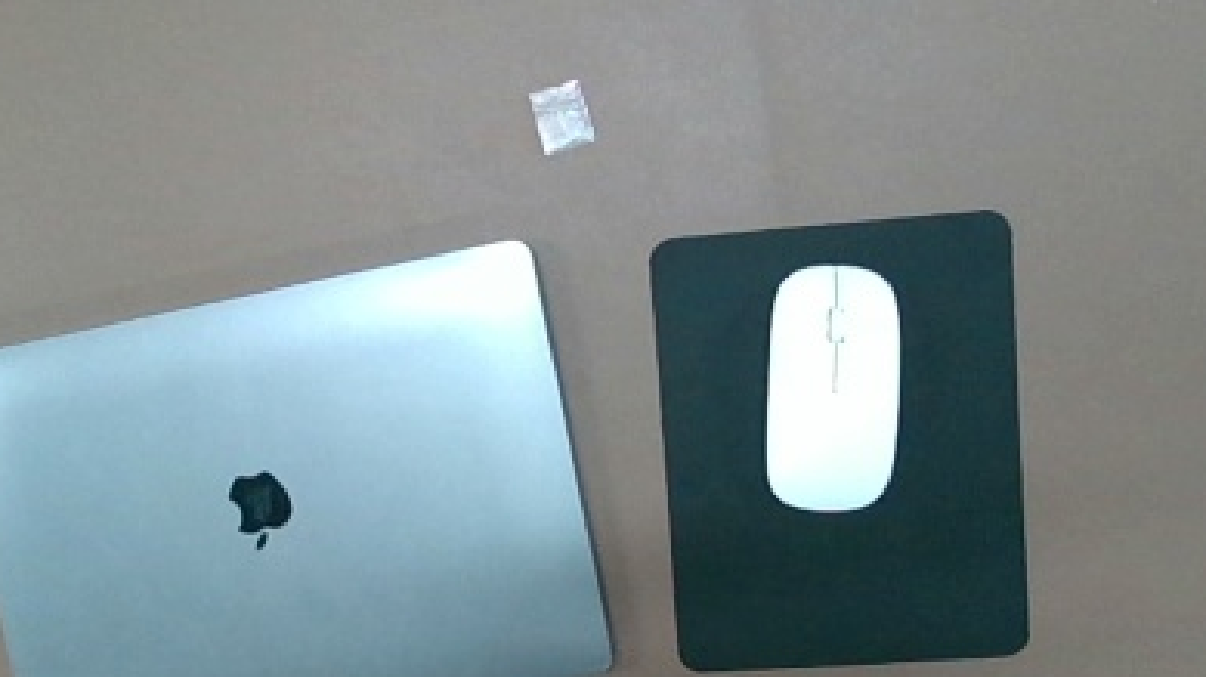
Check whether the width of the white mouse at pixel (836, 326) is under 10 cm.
Yes
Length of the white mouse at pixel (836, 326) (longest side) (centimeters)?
About 11.3 cm, I think.
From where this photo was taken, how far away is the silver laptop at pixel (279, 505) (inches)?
It's 22.8 in away.
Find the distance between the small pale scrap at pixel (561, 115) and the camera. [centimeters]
It's roughly 55.7 cm from the lens.
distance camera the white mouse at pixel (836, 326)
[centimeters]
I'd say 54.9 cm.
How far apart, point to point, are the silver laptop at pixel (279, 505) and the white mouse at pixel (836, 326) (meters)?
They're about 0.276 m apart.
